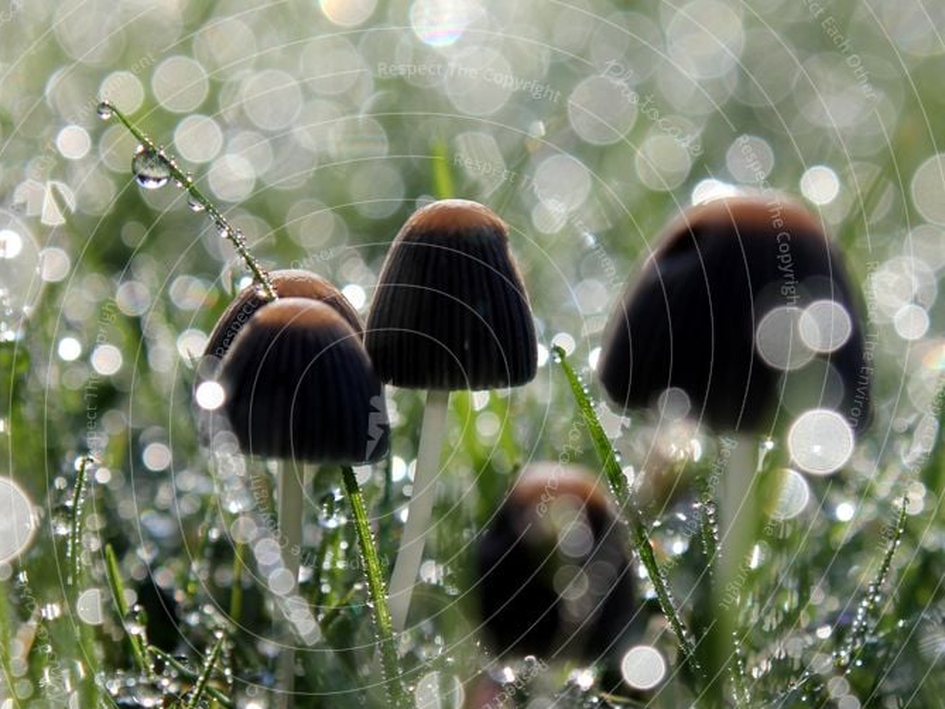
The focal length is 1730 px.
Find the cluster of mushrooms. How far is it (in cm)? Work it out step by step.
Location: (496, 345)
Opposite edges: (230, 424), (863, 350)
Span in pixels = sqrt((863 - 230)**2 + (424 - 350)**2) = 637 px
Actual span ~ 5.0 cm
Depth = focal length * actual span / span in pixels = 1730 * 5.0 / 637 = 13.6 cm
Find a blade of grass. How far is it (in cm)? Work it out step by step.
Location: (629, 511)
Opposite edges: (555, 345), (699, 681)
Span in pixels = sqrt((699 - 555)**2 + (681 - 345)**2) = 366 px
Actual span ~ 2.8 cm
Depth = focal length * actual span / span in pixels = 1730 * 2.8 / 366 = 13.2 cm
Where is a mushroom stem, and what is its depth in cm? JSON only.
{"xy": [721, 640], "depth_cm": 13.6}
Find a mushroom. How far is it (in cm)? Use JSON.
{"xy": [735, 386], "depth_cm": 13.5}
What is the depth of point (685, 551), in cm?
15.5
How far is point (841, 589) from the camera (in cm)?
15.5
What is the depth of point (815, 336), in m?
0.134
